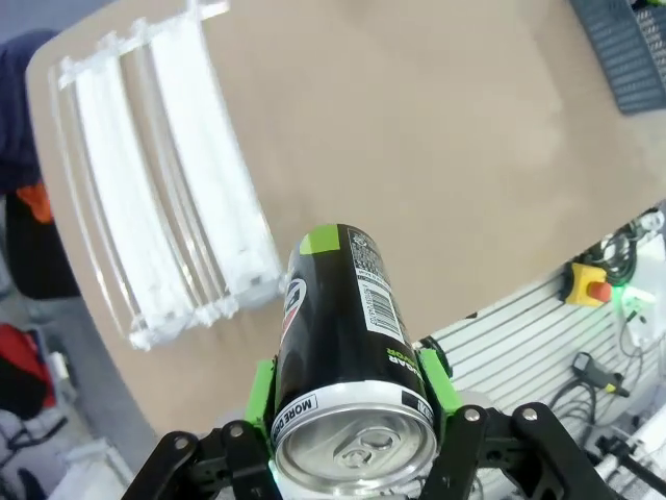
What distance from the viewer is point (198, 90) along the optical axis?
399 mm

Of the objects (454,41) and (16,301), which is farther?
(16,301)

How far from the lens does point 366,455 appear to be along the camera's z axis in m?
0.115

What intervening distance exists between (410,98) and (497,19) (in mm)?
217

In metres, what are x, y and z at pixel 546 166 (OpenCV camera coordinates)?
(0.304, -0.152, 0.483)

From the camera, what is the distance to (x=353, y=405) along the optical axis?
10.5 cm

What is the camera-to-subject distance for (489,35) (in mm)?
447

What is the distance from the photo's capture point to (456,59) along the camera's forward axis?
44.5cm

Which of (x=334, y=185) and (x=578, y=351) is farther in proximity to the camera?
(x=578, y=351)

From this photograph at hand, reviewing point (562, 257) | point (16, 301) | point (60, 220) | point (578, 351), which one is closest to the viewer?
point (60, 220)

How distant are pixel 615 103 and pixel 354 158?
1.636 ft

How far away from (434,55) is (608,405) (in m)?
0.870

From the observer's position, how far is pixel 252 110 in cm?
41.8

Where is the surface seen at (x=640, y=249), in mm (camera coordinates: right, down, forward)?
(689, -46, 669)

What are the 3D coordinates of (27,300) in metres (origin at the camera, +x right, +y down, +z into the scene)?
(-1.353, 0.134, 1.228)

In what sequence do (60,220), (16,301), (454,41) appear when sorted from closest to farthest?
(60,220)
(454,41)
(16,301)

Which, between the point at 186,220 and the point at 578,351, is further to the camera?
the point at 578,351

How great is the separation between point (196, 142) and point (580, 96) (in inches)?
22.88

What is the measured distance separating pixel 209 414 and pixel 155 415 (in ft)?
0.260

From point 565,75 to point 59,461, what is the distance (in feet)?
7.600

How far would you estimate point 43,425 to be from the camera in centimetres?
122.7

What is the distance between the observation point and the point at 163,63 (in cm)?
38.7

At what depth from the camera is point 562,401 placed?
2.307 ft
